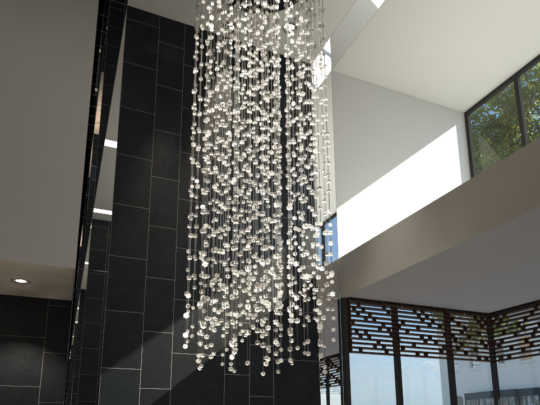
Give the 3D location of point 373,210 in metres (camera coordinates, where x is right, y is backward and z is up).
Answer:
(1.34, -6.39, -0.11)

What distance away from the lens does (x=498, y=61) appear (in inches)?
272

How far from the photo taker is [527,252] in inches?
168

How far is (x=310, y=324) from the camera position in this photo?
5.35 meters

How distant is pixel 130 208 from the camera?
200 inches

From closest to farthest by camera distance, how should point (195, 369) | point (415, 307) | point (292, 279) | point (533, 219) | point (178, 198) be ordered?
point (533, 219), point (292, 279), point (195, 369), point (178, 198), point (415, 307)

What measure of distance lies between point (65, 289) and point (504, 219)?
14.4 feet

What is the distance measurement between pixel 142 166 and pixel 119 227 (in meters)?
0.74

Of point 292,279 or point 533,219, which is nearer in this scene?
point 533,219

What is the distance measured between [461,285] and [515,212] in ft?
5.71

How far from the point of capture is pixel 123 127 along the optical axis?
5440 millimetres

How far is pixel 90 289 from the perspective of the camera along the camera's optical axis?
4.57m

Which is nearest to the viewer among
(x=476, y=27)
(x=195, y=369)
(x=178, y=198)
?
(x=195, y=369)

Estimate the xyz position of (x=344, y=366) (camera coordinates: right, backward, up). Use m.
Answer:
(0.85, -5.25, -1.83)

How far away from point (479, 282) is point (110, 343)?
3818mm

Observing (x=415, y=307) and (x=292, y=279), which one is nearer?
(x=292, y=279)

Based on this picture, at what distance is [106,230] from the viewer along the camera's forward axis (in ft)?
16.0

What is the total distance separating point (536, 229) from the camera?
3.82 metres

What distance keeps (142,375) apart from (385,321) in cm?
299

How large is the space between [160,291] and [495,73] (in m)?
5.37

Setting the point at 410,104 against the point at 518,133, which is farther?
the point at 410,104

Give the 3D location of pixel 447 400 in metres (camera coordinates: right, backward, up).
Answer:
(2.22, -5.65, -2.42)

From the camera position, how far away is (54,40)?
18.2 ft
